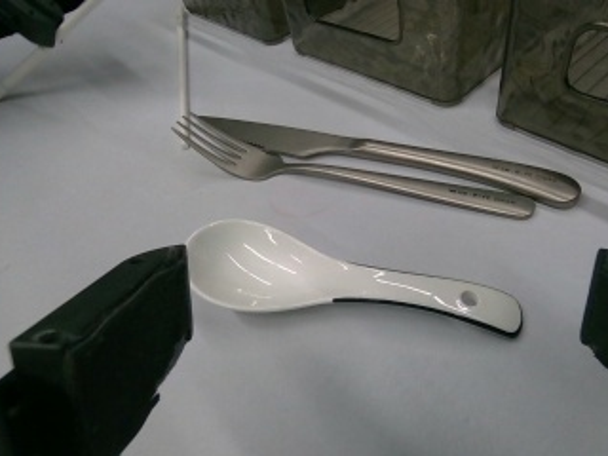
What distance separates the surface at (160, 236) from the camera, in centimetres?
Depth: 22.1 centimetres.

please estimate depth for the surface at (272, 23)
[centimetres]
About 32.8 centimetres from the camera.

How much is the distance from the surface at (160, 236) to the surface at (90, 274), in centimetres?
Roughly 3.7 centimetres.

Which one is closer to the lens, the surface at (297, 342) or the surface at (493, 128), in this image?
The surface at (297, 342) sits closer.

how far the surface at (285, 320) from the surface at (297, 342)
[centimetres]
1.2 centimetres or so.

